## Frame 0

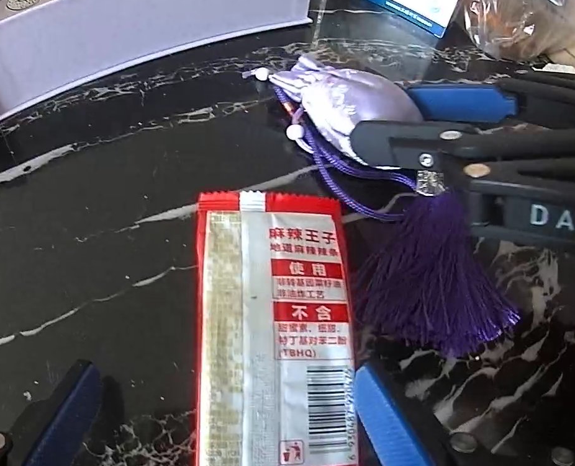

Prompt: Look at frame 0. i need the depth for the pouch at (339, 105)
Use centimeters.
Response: 16.1 cm.

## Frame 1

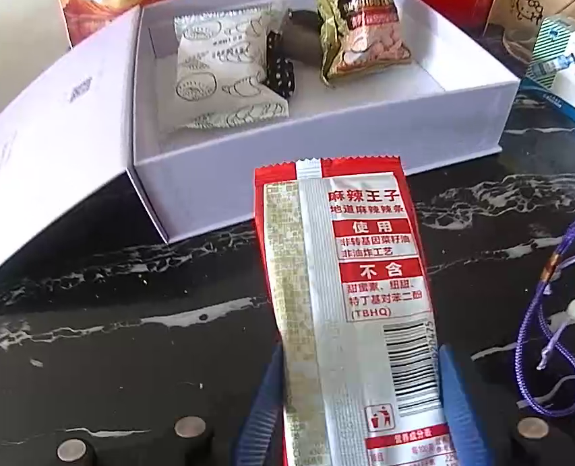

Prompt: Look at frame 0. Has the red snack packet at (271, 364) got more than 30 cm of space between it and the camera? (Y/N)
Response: N.

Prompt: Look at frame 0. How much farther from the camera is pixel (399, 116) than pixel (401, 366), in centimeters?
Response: 2.8 cm.

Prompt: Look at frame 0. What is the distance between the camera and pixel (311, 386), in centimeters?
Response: 11.8 cm.

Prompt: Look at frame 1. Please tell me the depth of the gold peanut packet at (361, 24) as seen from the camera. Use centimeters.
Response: 26.1 cm.

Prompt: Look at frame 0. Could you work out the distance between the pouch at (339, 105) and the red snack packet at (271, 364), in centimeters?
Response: 11.1 cm.

